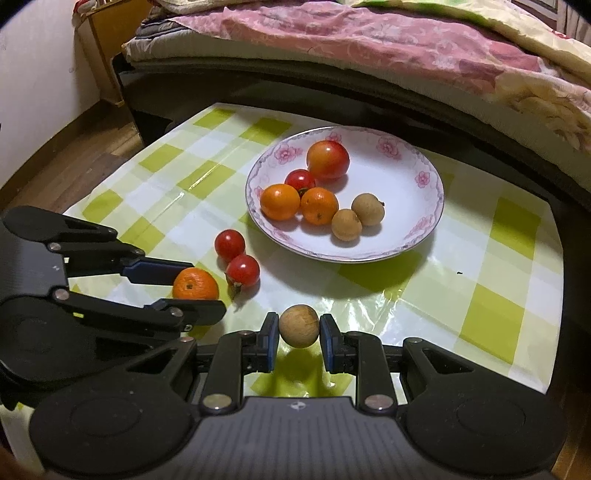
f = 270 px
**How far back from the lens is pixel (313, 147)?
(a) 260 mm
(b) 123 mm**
a

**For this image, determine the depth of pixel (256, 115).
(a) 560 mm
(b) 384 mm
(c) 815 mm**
b

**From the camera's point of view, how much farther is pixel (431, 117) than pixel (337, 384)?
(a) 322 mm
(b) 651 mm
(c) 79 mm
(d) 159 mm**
c

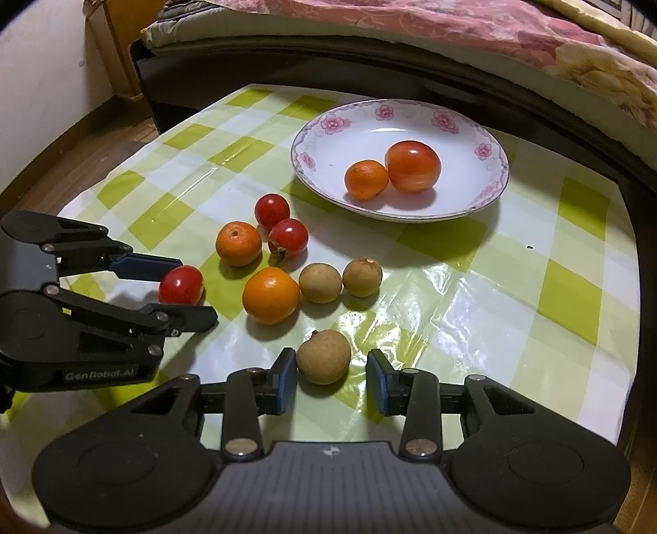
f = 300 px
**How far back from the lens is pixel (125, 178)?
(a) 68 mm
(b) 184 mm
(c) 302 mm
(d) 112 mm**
c

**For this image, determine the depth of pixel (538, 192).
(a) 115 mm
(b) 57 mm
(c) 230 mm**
c

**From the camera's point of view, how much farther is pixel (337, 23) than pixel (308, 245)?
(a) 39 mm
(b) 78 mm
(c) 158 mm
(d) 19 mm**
a

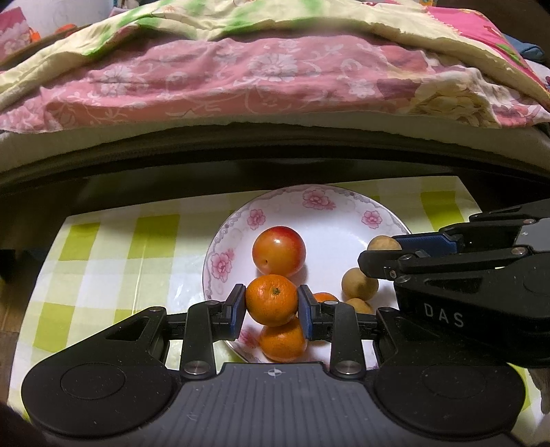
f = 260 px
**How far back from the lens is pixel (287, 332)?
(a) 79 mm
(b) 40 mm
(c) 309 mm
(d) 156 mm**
d

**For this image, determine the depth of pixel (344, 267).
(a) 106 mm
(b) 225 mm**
b

